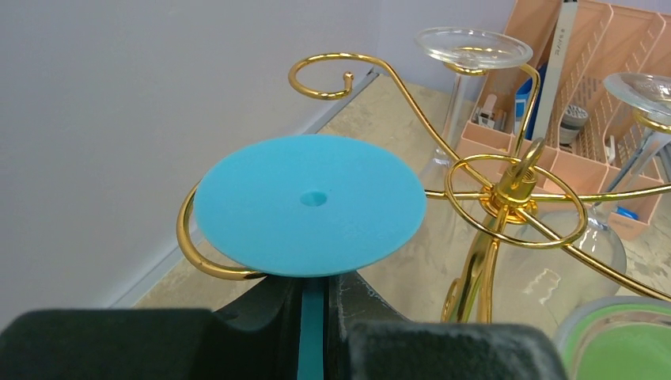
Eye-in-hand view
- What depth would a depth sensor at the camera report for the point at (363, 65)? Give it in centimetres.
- roughly 94.9 cm
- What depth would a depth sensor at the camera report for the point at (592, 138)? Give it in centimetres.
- roughly 72.0 cm
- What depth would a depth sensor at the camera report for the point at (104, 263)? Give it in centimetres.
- roughly 39.9 cm
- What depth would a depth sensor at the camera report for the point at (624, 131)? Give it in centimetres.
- roughly 74.6 cm
